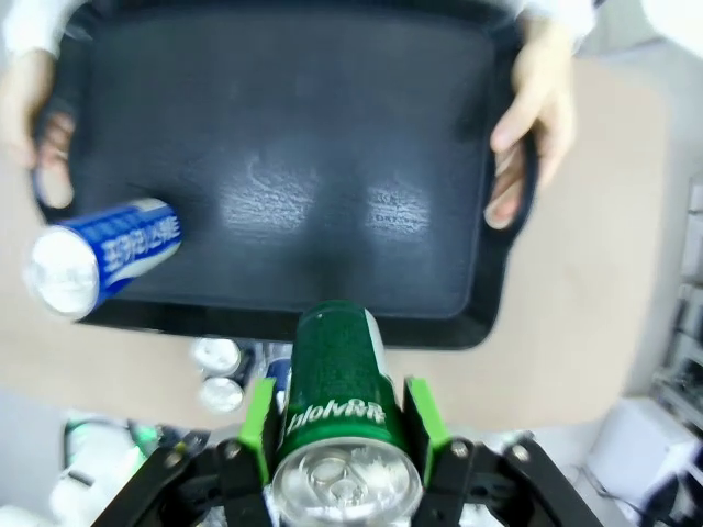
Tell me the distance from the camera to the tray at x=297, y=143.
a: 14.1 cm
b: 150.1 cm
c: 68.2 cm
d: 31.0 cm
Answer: d
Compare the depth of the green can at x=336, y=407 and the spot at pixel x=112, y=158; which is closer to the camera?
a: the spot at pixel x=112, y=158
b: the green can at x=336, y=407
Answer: b
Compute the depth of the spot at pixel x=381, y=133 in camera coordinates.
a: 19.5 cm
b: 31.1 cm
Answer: b
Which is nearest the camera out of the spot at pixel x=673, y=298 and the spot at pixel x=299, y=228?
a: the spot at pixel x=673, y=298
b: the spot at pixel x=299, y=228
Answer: b
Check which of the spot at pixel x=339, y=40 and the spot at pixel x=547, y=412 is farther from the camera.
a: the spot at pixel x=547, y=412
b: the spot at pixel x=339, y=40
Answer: a
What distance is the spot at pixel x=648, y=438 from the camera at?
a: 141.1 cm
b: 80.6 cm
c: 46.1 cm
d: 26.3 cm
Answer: a
